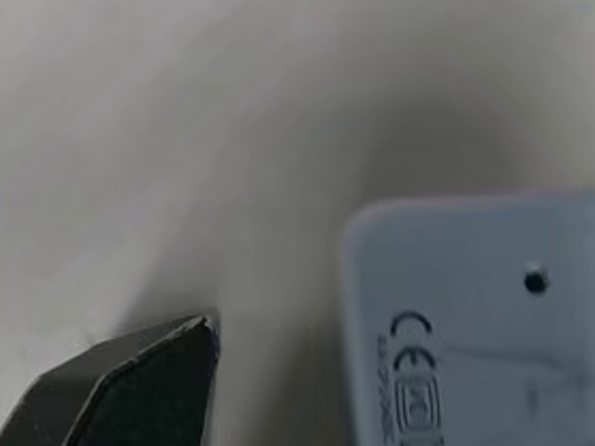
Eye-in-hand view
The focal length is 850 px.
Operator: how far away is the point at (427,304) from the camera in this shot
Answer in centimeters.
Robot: The depth is 8.5 cm.
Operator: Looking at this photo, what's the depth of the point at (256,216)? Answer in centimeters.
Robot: Around 11.3 cm.
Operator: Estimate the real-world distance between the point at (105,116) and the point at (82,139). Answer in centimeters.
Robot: My estimate is 0.4 cm.
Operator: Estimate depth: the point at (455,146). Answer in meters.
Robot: 0.117 m.
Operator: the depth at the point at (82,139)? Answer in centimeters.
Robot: About 11.8 cm.
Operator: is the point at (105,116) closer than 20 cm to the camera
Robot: yes
